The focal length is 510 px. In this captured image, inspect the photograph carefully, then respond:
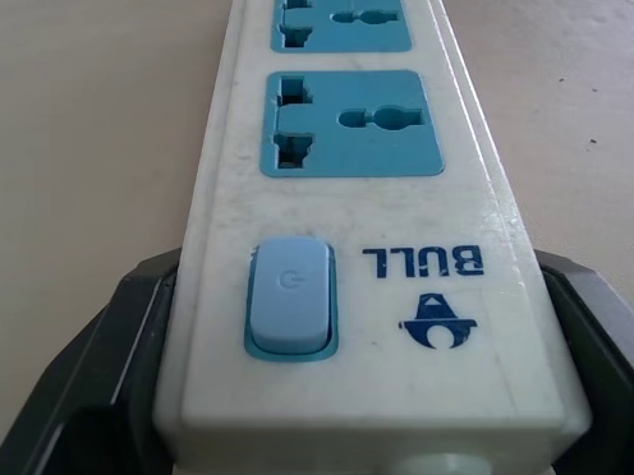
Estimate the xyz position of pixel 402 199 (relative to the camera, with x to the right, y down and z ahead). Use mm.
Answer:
(14, -6, 84)

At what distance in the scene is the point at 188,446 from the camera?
0.217 feet

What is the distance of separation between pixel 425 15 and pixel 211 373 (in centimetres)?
10.2

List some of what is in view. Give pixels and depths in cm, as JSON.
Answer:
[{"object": "power strip", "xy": [359, 161], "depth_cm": 9.0}]

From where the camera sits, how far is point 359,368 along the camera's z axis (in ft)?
0.219

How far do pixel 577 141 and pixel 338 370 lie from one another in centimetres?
10.9

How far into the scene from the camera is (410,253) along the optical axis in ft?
0.253

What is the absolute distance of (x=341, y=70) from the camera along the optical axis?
0.108 m

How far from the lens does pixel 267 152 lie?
0.301 feet

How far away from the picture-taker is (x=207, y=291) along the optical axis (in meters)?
0.073

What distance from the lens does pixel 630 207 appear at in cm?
12.4

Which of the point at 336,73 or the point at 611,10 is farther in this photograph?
the point at 611,10

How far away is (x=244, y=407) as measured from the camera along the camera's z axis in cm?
6.3

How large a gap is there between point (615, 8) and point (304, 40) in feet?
0.448

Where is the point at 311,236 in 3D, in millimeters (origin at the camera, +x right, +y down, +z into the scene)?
(-1, 0, 80)

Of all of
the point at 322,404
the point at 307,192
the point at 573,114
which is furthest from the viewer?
the point at 573,114

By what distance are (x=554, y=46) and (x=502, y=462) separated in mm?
148

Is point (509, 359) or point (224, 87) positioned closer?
point (509, 359)
